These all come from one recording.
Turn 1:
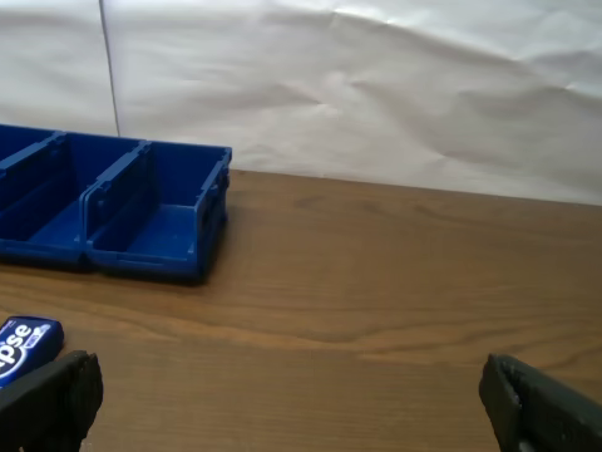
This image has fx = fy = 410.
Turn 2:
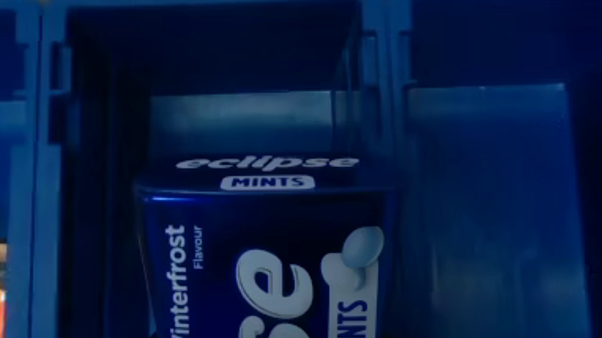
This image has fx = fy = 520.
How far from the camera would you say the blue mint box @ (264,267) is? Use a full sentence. The blue mint box @ (264,267) appears at a camera distance of 6.1 centimetres.
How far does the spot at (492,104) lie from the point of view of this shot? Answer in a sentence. The distance from the camera to the spot at (492,104) comes out to 22.3 centimetres.
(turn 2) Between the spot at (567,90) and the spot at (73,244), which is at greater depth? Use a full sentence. Looking at the spot at (567,90) and the spot at (73,244), the one further back is the spot at (567,90).
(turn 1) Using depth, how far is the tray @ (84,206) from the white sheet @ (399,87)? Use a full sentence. The white sheet @ (399,87) lies at a distance from the tray @ (84,206) of about 40.3 centimetres.
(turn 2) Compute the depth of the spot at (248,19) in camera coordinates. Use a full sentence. Relative to the camera, the spot at (248,19) sits at a depth of 15.8 centimetres.
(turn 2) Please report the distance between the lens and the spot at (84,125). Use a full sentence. Seen from the camera, the spot at (84,125) lies at a depth of 15.3 centimetres.
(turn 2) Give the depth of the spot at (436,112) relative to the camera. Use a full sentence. From the lens, the spot at (436,112) is about 22.2 centimetres away.
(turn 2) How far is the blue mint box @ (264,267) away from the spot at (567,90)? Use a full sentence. Taking depth into account, the blue mint box @ (264,267) and the spot at (567,90) are 20.5 centimetres apart.
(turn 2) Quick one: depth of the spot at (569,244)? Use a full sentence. The distance between the lens and the spot at (569,244) is 21.4 centimetres.
